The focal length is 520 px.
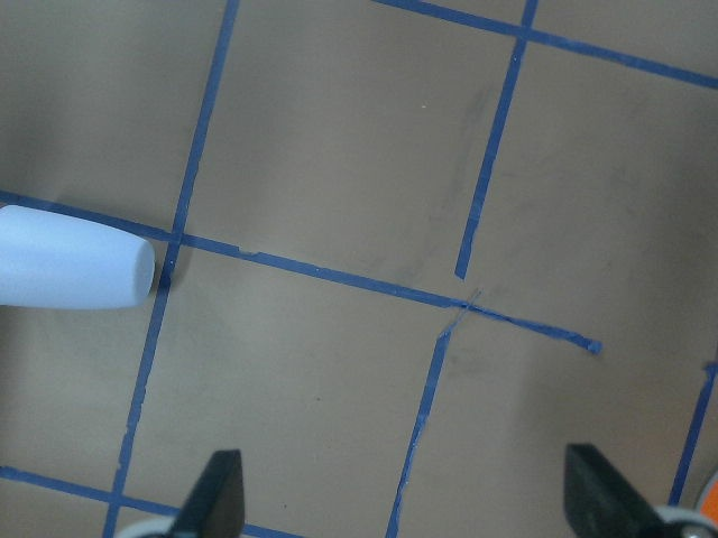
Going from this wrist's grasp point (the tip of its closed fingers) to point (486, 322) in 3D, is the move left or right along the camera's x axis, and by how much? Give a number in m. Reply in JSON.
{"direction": "right", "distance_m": 0.097}

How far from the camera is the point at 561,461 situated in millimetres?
460

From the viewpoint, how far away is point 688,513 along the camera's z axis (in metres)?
0.46

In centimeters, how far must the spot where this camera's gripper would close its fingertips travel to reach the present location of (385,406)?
30.2

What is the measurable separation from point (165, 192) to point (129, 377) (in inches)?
6.44

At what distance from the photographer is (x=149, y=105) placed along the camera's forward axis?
1.440ft

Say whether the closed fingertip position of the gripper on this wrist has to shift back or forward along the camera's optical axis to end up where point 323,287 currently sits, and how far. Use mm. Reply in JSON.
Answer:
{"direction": "forward", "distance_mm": 289}

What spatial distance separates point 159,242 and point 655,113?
437 mm

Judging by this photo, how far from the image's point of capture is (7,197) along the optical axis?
0.44m

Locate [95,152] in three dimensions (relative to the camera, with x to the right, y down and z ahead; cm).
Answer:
(-22.4, -10.0, 44.1)

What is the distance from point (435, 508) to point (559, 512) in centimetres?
11.0

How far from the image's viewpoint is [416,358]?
0.45 metres

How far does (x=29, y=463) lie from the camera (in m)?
0.46

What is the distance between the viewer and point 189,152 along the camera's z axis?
1.448 ft

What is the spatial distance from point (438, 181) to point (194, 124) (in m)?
0.21

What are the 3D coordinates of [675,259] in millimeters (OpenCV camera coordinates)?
(273, -10, 450)

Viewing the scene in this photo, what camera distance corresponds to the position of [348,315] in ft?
1.48

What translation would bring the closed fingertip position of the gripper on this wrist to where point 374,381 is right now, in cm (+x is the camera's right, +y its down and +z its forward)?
(0.0, 3.9, 29.4)

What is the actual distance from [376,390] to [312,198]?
0.17 metres

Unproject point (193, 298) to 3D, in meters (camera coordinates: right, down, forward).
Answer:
(-0.144, 0.024, 0.449)

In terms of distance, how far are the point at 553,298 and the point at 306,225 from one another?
0.22m

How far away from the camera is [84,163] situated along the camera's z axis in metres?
0.44
